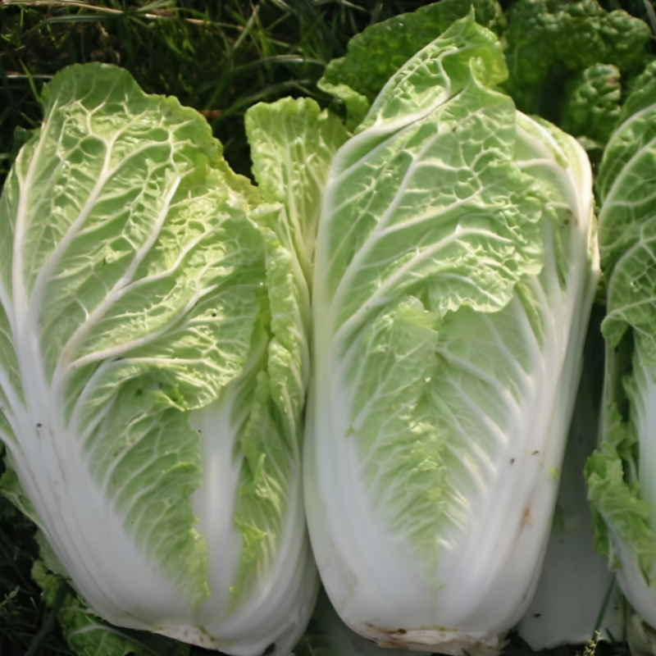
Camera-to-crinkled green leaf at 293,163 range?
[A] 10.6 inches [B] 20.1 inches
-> [B] 20.1 inches
